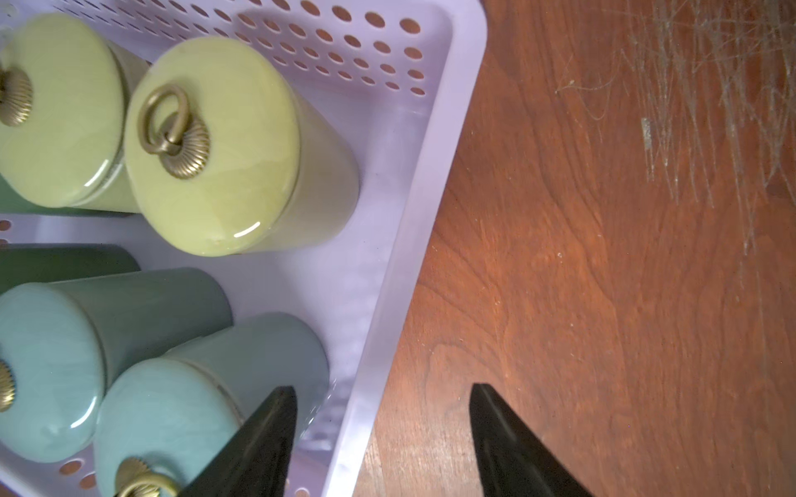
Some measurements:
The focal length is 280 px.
Q: Using the camera axes x forward, y right, z up, what are the x, y, z coordinates of the tea canister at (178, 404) in centimeters?
A: (11.0, -8.2, -5.9)
